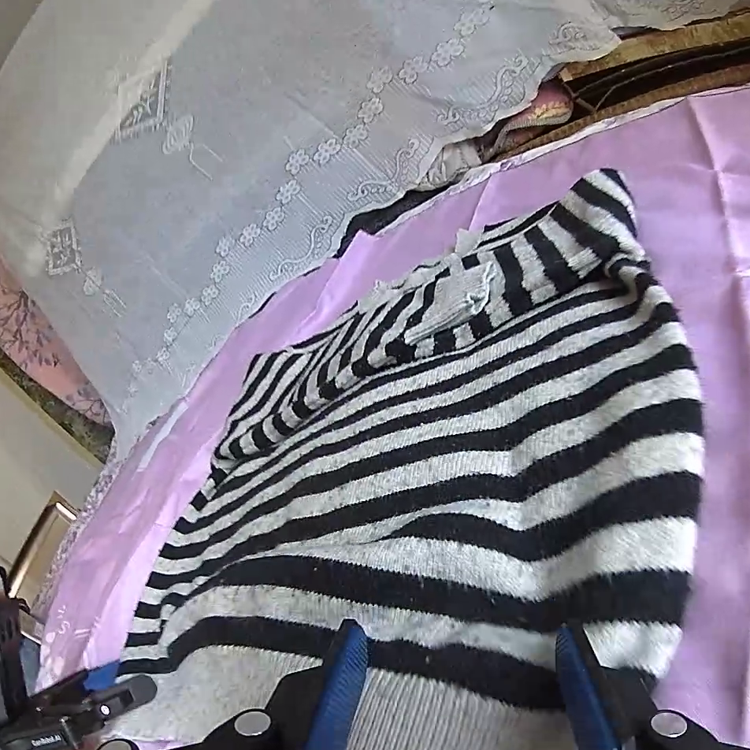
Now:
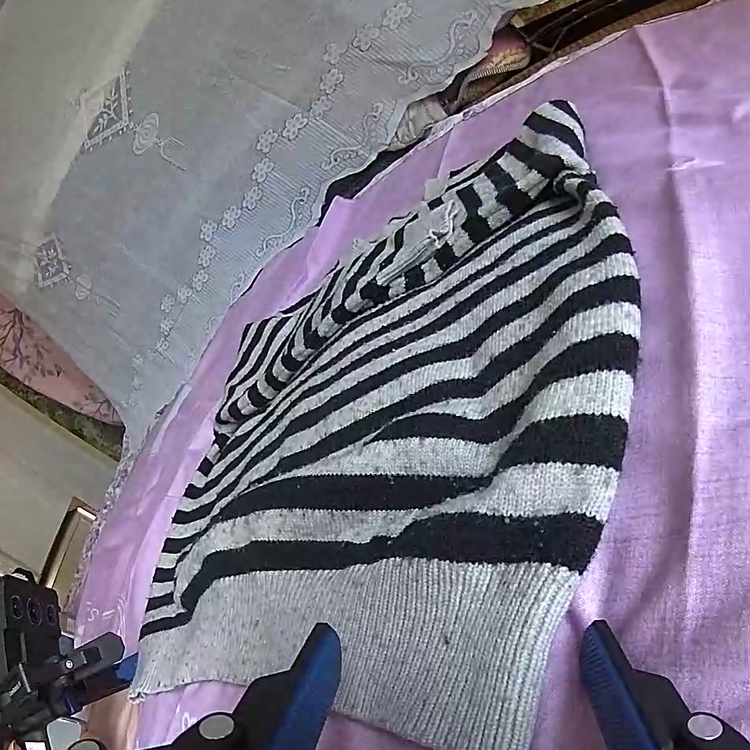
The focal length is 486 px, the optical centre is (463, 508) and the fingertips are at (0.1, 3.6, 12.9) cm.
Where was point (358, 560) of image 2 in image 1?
[382, 664]
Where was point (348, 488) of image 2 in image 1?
[372, 582]
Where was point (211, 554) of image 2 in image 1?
[208, 617]
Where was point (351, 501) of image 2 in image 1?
[374, 596]
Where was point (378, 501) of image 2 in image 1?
[404, 601]
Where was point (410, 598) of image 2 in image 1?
[447, 724]
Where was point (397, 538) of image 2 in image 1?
[429, 651]
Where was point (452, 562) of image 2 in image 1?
[496, 698]
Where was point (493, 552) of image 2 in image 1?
[542, 694]
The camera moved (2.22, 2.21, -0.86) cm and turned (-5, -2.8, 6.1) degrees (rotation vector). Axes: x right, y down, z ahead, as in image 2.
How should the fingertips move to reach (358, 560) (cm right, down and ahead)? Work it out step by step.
In image 1: (382, 664)
Lens distortion: small
Without the rotation = (382, 664) rotated by (5, 2.8, -6.1) degrees = (422, 624)
Parallax in x = 422 - 358 = 64 px
Pixels from centre = 422 - 463 = -41 px
Depth = (focal length * move right - pixels from centre * move ahead) / parallax = (486 * 2.22 - (-41) * (-0.86)) / 64 = (1078.92 - 35.26) / 64 = 1043.66 / 64 = 16.3 cm
Right of the camera = (x - centre x) * depth / focal length = (358 - 463) * 16.3 / 486 = -3.5 cm
Down from the camera = (y - centre y) * depth / focal length = (560 - 508) * 16.3 / 486 = 1.7 cm
Offset = (right, down, depth) - fingertips = (-3.5, 1.7, 16.3) - (0.1, 3.6, 12.9) = (-3.6, -1.9, 3.4) cm
Between the fingers? no
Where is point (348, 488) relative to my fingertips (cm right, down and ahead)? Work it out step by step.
In image 1: (372, 582)
Lens distortion: small
Without the rotation = (372, 582) rotated by (5, 2.8, -6.1) degrees = (403, 547)
Parallax in y = 547 - 488 = 59 px
Pixels from centre = 547 - 508 = 39 px
Depth = (focal length * move down - pixels from centre * move ahead) / parallax = (486 * 2.21 - 39 * (-0.86)) / 59 = (1074.06 - (-33.54)) / 59 = 1107.6 / 59 = 18.8 cm
Right of the camera = (x - centre x) * depth / focal length = (348 - 463) * 18.8 / 486 = -4.4 cm
Down from the camera = (y - centre y) * depth / focal length = (488 - 508) * 18.8 / 486 = -0.8 cm
Offset = (right, down, depth) - fingertips = (-4.4, -0.8, 18.8) - (0.1, 3.6, 12.9) = (-4.5, -4.4, 5.9) cm
Between the fingers? no
